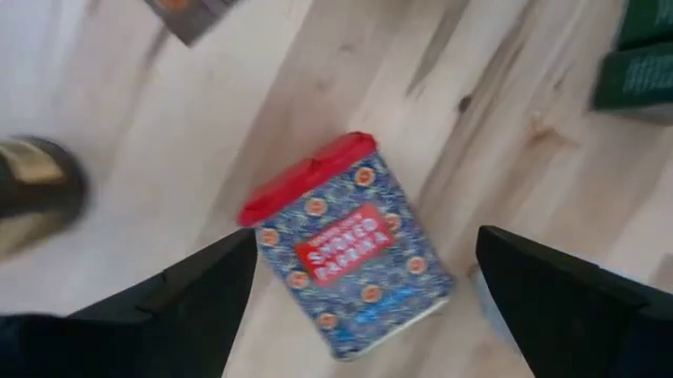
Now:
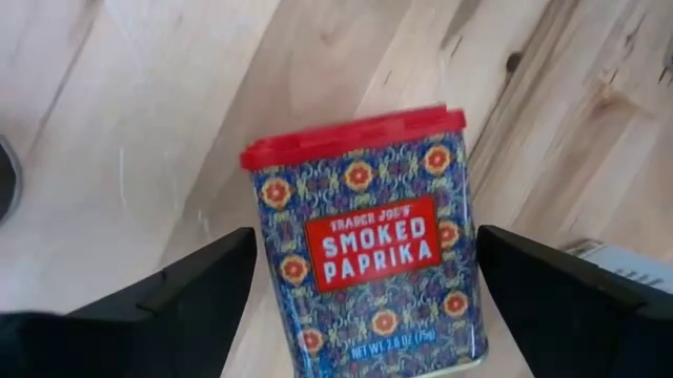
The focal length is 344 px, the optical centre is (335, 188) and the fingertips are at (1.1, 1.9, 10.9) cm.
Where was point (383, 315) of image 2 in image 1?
[369, 289]
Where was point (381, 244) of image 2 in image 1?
[349, 244]
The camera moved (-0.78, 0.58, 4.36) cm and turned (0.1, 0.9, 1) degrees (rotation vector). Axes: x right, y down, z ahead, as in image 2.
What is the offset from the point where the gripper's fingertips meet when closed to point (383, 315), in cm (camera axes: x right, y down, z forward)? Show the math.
Same point in image 1: (369, 289)
Lens distortion: small
Without the rotation = (369, 289) rotated by (-0.1, -0.9, -1) degrees = (365, 289)
Shift in y = 289 − 315 = -26 px
Pixels from centre = 289 − 188 = 101 px
Depth = (focal length × move down − pixels from centre × move ahead) ÷ shift = (344 × 0.58 − 101 × 4.36) ÷ (-26) = (199.52 − 440.36) ÷ (-26) = -240.84 ÷ (-26) = 9.3 cm
Right of the camera = (x − centre x) × depth ÷ focal length = (383 − 335) × 9.3 ÷ 344 = 1.3 cm
Down from the camera = (y − centre y) × depth ÷ focal length = (315 − 188) × 9.3 ÷ 344 = 3.4 cm
Offset = (right, down, depth) − fingertips = (1.3, 3.4, 9.3) − (1.1, 1.9, 10.9) = (0.2, 1.5, -1.6) cm
Between the fingers? yes
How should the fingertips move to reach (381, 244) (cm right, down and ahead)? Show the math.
Same point in image 1: (349, 244)
Lens distortion: small
Without the rotation = (349, 244) rotated by (-0.1, -0.9, -1) degrees = (345, 244)
Shift in x = 345 − 381 = -36 px
Pixels from centre = 345 − 335 = 10 px
Depth = (focal length × move right − pixels from centre × move ahead) ÷ shift = (344 × (-0.78) − 10 × 4.36) ÷ (-36) = (-268.32 − 43.6) ÷ (-36) = -311.92 ÷ (-36) = 8.7 cm
Right of the camera = (x − centre x) × depth ÷ focal length = (381 − 335) × 8.7 ÷ 344 = 1.2 cm
Down from the camera = (y − centre y) × depth ÷ focal length = (244 − 188) × 8.7 ÷ 344 = 1.4 cm
Offset = (right, down, depth) − fingertips = (1.2, 1.4, 8.7) − (1.1, 1.9, 10.9) = (0.1, -0.5, -2.2) cm
Between the fingers? maybe
